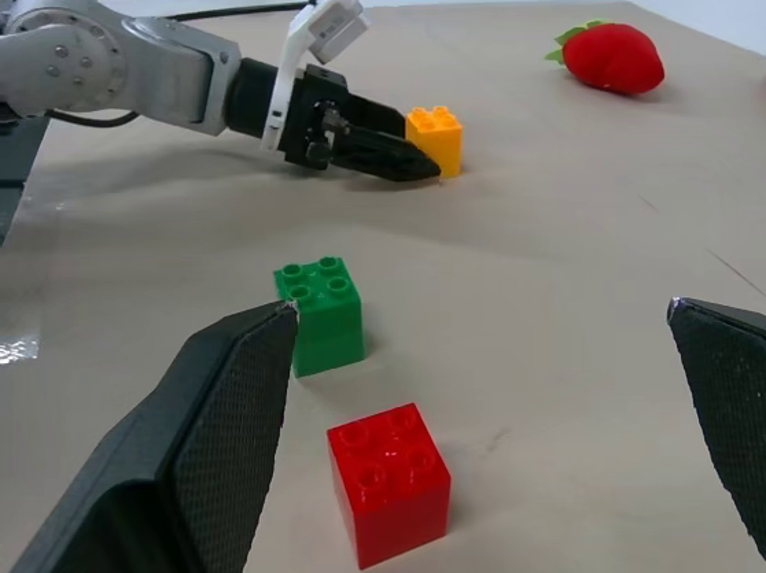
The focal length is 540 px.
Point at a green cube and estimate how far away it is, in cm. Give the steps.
Pixel: (321, 287)
Edges: (312, 263), (334, 368)
Size in pixels = √((334 - 312)² + (368 - 263)²) = 107 px
Real size ≈ 4.6 cm
Depth = focal length · real size / size in pixels = 540 · 4.6 / 107 = 23.2 cm
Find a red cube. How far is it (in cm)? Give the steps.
Pixel: (391, 479)
Edges: (370, 415), (413, 547)
Size in pixels = √((413 - 370)² + (547 - 415)²) = 139 px
Real size ≈ 4.3 cm
Depth = focal length · real size / size in pixels = 540 · 4.3 / 139 = 16.7 cm
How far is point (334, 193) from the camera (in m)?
0.34
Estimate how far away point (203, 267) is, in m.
0.28
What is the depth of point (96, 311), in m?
0.25
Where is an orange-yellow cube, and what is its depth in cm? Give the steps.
Pixel: (434, 129)
Edges: (413, 109), (460, 159)
Size in pixels = √((460 - 413)² + (159 - 109)²) = 69 px
Real size ≈ 4.6 cm
Depth = focal length · real size / size in pixels = 540 · 4.6 / 69 = 36.0 cm
